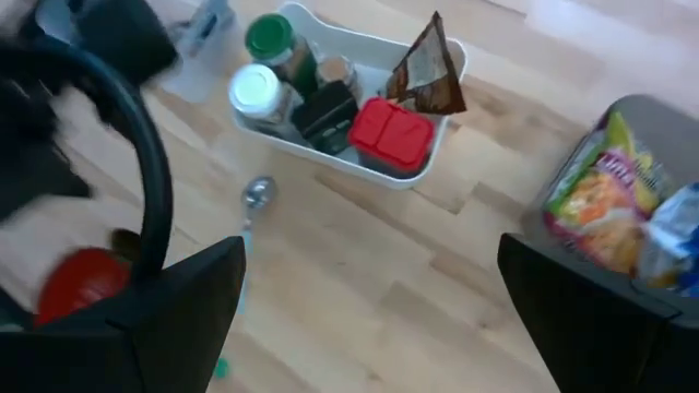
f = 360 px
(1) If the brown packet at x=423, y=87 and the snack packet at x=609, y=194 traded places, would the snack packet at x=609, y=194 end up to the left or right of the brown packet at x=423, y=87?
Solution: left
(2) Could a small rightward step, from the camera's view, help line the gripper up with the brown packet at x=423, y=87?
Solution: yes
